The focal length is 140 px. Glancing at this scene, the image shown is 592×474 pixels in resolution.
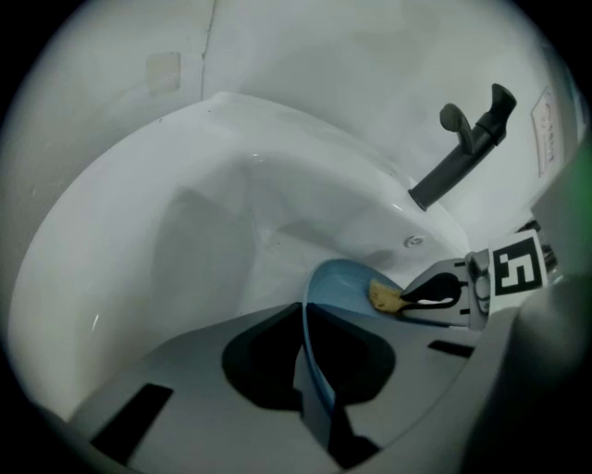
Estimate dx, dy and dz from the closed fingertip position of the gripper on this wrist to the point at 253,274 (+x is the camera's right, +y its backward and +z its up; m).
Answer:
(-0.060, -0.047, 0.008)

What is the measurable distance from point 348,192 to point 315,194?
0.036 m

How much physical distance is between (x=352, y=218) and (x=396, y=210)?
0.059 m

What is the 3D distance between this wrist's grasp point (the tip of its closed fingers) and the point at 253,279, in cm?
7.4

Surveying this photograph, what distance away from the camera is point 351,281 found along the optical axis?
0.596 feet

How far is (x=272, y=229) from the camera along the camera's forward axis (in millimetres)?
178

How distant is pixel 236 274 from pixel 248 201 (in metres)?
0.078

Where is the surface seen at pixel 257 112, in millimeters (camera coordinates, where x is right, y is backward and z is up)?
(-50, -137, 155)

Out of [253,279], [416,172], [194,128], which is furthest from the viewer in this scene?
[416,172]

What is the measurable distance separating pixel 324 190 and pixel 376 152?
0.149 metres

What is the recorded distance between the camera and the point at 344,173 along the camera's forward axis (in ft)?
0.456

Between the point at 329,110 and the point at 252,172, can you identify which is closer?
the point at 252,172

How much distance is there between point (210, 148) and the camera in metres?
0.090

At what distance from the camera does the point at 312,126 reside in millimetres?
159

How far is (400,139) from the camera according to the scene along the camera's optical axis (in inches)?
6.94

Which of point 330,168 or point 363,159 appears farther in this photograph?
point 363,159

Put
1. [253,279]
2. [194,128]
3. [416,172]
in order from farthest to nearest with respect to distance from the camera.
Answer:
[416,172]
[253,279]
[194,128]

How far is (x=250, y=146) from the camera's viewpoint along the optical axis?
0.353 ft

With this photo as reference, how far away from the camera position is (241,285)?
0.472 feet

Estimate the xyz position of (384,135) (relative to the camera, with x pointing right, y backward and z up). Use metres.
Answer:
(0.143, -0.180, 0.167)

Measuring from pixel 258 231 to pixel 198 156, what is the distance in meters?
0.104

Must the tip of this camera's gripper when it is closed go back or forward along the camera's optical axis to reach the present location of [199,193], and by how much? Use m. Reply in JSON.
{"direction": "back", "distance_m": 0.028}

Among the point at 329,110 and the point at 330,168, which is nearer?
the point at 330,168

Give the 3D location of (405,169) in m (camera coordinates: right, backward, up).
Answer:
(0.206, -0.213, 0.127)

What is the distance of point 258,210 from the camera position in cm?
15.2

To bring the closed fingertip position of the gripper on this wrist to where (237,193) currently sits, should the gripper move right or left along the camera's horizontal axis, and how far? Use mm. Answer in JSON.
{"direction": "left", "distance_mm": 62}

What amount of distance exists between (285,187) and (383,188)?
123mm
